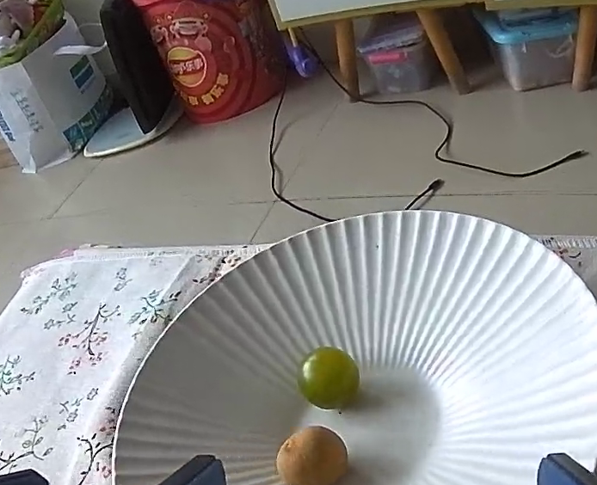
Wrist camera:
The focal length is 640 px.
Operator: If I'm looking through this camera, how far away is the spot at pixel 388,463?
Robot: about 24.7 centimetres
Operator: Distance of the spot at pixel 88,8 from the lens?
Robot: about 157.8 centimetres
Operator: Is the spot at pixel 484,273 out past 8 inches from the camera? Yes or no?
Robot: yes
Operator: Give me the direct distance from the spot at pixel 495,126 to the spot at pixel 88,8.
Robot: about 113.7 centimetres
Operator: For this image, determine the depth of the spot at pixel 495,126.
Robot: about 103.0 centimetres
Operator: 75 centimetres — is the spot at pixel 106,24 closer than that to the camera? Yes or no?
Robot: no
